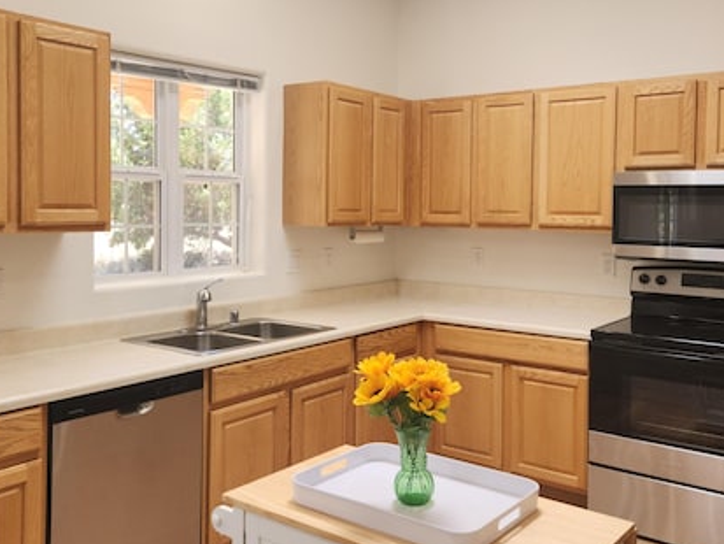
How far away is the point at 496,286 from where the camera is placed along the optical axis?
448 cm

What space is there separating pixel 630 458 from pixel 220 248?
7.43ft

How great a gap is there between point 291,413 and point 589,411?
4.58 ft

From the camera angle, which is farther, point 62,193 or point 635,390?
point 635,390

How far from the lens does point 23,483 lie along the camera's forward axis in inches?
92.9

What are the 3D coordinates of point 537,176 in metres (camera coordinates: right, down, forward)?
(0.94, -0.51, 3.91)

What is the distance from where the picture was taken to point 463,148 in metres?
4.19

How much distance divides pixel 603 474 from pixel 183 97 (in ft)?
8.90

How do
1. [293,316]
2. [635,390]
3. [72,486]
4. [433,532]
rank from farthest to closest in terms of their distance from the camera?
[293,316] → [635,390] → [72,486] → [433,532]

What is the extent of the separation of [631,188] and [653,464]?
1.28 meters

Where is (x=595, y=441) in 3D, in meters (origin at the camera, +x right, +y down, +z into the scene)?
(1.10, 0.79, 3.48)

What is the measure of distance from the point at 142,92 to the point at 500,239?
221cm

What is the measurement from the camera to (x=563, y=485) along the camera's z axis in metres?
3.63

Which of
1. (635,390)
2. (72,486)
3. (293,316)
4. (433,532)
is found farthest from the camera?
(293,316)

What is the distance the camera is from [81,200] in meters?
2.79

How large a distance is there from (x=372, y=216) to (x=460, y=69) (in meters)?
1.15

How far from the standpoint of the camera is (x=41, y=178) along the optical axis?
104 inches

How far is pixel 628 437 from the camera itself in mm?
3380

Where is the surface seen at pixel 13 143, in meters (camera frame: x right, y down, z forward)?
(-1.19, -0.44, 2.55)

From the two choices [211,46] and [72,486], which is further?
[211,46]

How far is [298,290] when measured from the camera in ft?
13.9

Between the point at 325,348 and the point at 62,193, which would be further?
the point at 325,348

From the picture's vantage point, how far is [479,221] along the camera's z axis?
4150 millimetres
